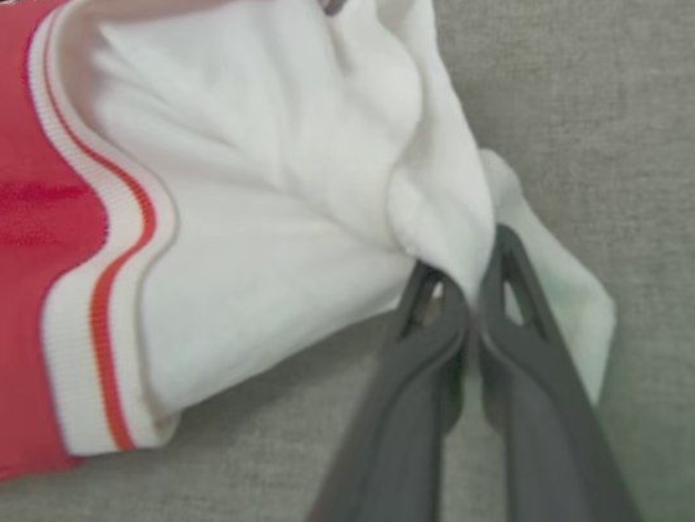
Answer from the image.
Looking through the camera, the point at (255,454) is about 13 cm away.
Looking through the camera, the point at (225,476) is about 13 cm away.
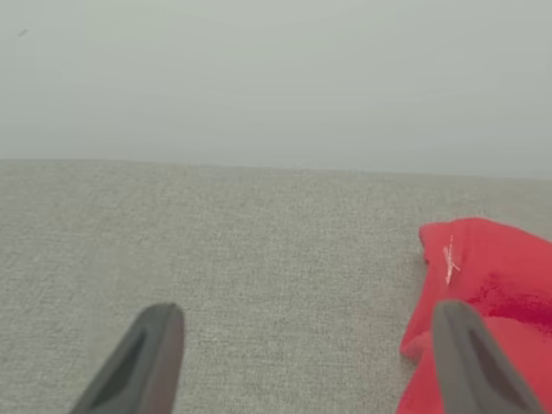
Looking through the camera, the point at (218,0) is about 58 cm away.
Looking through the camera, the point at (308,41) is about 58 cm away.
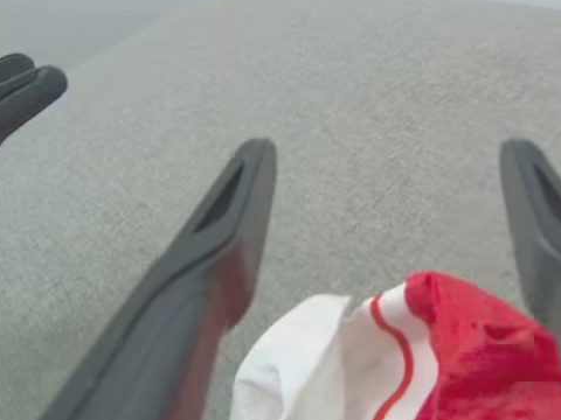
Looking through the camera, the point at (18,103) is about 19 cm away.
Looking through the camera, the point at (264,371) is about 19 cm away.
